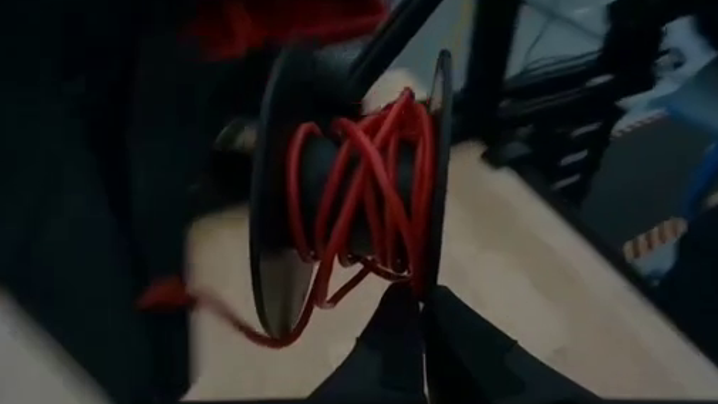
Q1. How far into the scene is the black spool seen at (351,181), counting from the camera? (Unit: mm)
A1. 109 mm.

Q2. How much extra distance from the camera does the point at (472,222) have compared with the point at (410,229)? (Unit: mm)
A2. 323 mm.

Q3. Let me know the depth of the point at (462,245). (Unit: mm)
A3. 406 mm.

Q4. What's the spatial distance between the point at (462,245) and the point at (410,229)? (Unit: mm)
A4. 316 mm.

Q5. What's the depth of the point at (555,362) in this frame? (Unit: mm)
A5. 320 mm.

